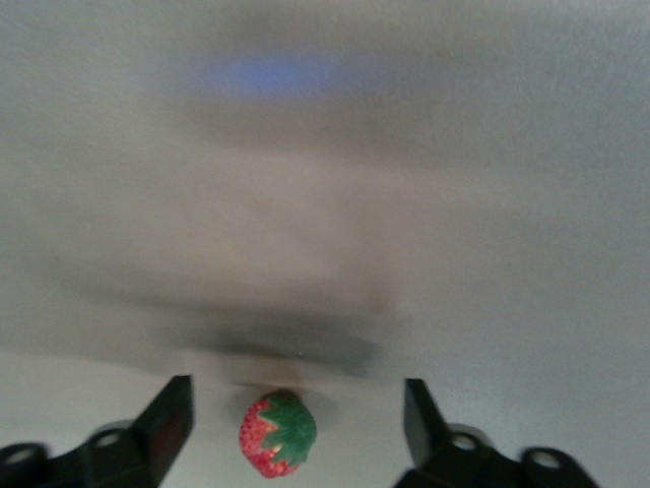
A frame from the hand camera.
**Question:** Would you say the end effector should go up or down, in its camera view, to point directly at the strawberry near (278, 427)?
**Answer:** down

